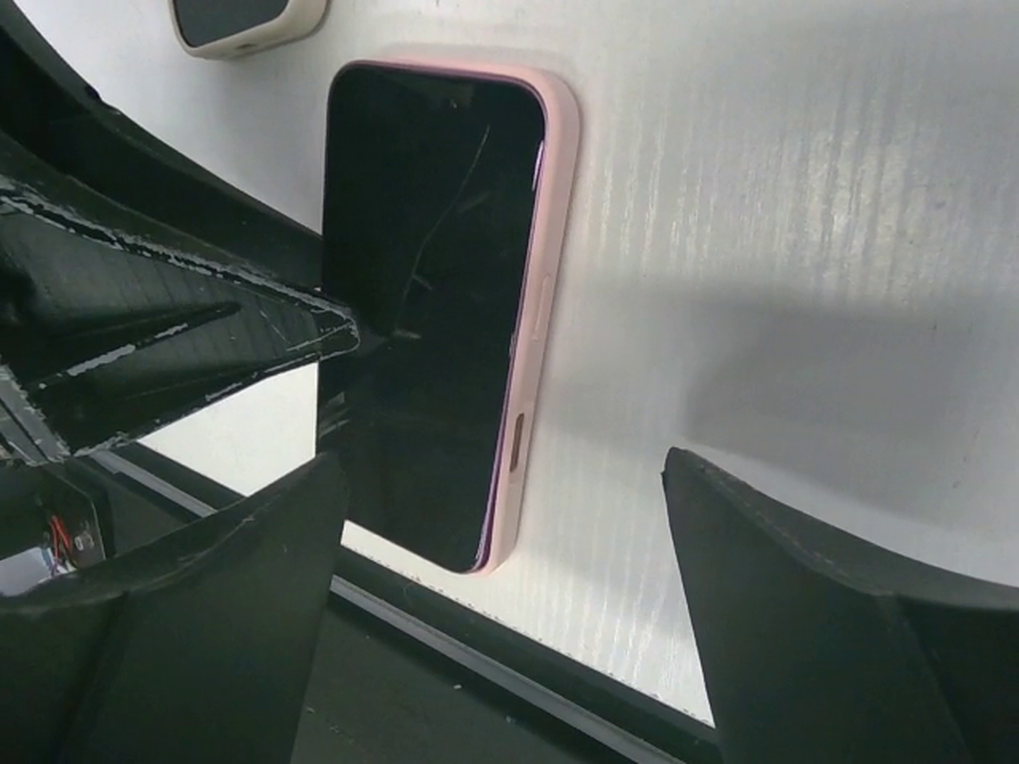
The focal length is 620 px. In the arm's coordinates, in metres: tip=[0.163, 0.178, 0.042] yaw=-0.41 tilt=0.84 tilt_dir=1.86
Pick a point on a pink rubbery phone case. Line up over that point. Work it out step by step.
Pink rubbery phone case: pixel (561, 110)
Going straight down, the gripper lands at: (572, 427)
Gap right in the picture ≈ 0.000 m
Gap up in the picture ≈ 0.081 m
Picture right, in the arm's axes = (cos(yaw), sin(yaw)) = (cos(-0.41), sin(-0.41)) = (0.917, -0.399)
Picture up, in the arm's axes = (-sin(yaw), cos(yaw)) = (0.399, 0.917)
Move = gap right × picture right + gap up × picture up = 0.000 × (0.917, -0.399) + 0.081 × (0.399, 0.917) = (0.032, 0.074) m
Goal = tip + move = (0.163, 0.178) + (0.032, 0.074) = (0.195, 0.252) m
Length of the move = √(0.032² + 0.074²) = 0.081 m
Already lined up (within 0.02 m)? 0.081 ≥ 0.02, so no
